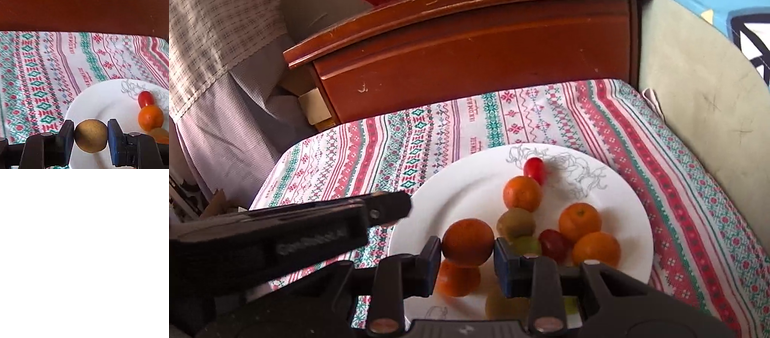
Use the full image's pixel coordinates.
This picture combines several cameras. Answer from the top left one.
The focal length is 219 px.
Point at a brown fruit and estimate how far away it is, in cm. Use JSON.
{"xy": [91, 139], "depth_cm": 14.0}
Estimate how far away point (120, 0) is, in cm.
34.1
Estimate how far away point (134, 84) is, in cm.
29.5
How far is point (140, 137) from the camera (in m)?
0.106
